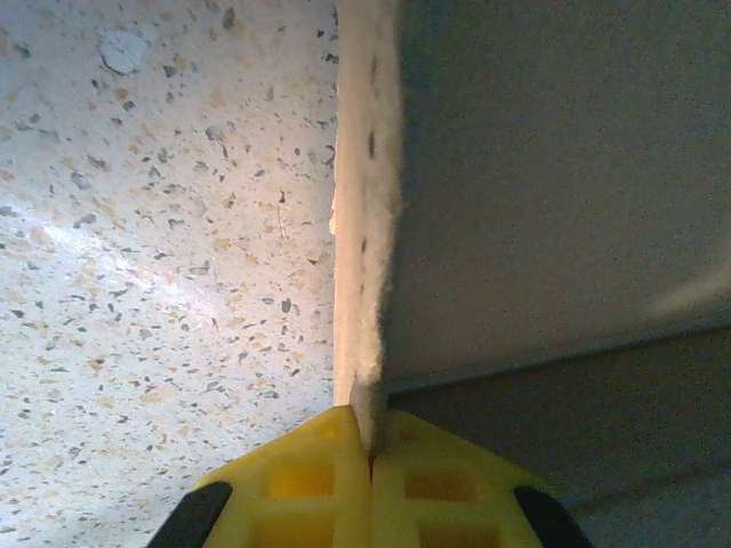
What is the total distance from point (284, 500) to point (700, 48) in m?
0.146

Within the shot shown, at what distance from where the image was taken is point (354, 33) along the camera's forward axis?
3.55 inches

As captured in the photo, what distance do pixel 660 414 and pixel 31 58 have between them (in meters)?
0.195

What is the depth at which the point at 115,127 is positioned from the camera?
87 millimetres

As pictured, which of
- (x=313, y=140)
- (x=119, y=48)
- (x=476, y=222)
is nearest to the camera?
(x=119, y=48)

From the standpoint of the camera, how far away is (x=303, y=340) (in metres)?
0.140

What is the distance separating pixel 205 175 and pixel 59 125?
1.09 inches

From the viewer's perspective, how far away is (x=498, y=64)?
104mm

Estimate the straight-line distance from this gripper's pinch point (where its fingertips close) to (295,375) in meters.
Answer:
0.060

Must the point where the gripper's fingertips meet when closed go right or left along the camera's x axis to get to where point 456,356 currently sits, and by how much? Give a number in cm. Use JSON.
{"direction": "right", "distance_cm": 2.9}

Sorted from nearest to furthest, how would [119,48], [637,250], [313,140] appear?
[119,48], [313,140], [637,250]

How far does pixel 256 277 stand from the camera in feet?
0.392

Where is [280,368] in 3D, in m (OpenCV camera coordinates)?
(-0.027, 0.030, 0.143)

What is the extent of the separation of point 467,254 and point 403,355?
38 millimetres

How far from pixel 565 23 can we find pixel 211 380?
0.135 meters

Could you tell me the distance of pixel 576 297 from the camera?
0.488 ft

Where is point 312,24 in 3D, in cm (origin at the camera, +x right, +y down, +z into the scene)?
(-1.1, -5.0, 8.8)

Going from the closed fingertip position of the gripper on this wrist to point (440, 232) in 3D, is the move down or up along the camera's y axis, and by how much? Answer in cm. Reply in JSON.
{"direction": "up", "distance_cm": 4.5}

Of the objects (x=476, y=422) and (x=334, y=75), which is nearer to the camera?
(x=334, y=75)

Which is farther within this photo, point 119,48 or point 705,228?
point 705,228

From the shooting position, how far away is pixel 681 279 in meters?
0.159

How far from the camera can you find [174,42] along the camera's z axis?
3.23 inches

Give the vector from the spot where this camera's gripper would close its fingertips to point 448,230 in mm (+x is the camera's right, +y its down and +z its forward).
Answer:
(22, -46, 30)

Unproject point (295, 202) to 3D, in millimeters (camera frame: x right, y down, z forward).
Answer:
(-17, -18, 110)

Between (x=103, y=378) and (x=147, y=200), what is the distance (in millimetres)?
56

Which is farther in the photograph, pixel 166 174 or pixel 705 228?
pixel 705 228

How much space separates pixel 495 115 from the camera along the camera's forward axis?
110 millimetres
